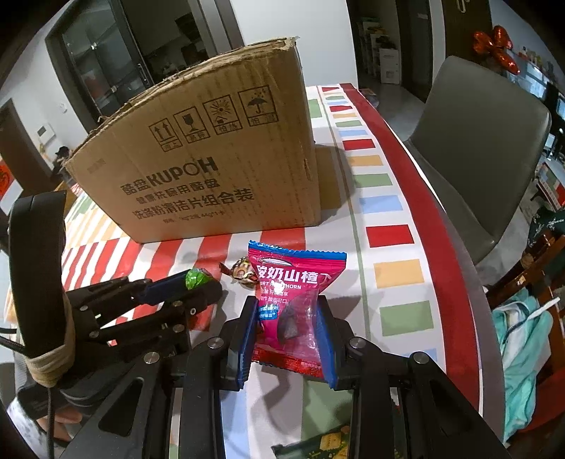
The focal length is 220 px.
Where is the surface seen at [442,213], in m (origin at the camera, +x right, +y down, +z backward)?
(0.153, -0.029, -0.172)

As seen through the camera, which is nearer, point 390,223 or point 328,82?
point 390,223

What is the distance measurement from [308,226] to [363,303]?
0.08 m

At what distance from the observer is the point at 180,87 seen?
0.09 metres

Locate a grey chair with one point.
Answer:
(477, 148)

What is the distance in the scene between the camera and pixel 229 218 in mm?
188

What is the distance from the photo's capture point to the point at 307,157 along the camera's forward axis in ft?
0.43

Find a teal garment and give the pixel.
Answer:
(519,339)

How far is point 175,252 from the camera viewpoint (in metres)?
0.22

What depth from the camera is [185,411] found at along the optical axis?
0.04 meters

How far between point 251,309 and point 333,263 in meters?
0.05

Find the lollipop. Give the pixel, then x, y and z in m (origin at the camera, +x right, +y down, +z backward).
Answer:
[196,278], at (-0.071, 0.028, -0.162)

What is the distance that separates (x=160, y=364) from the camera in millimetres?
60

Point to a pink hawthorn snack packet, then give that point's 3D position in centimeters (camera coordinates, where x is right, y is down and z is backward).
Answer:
[293,279], at (0.4, 1.9, -11.4)

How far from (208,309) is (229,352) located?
10.8 centimetres

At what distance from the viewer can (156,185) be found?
5.94 inches

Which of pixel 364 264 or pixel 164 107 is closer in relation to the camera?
pixel 164 107

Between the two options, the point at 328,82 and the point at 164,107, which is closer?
the point at 164,107

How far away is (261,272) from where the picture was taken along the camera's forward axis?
0.12 m

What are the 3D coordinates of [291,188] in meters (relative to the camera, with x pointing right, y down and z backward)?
(0.004, -0.040, -0.154)

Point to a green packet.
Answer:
[318,445]

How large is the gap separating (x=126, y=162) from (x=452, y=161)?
69.0 cm
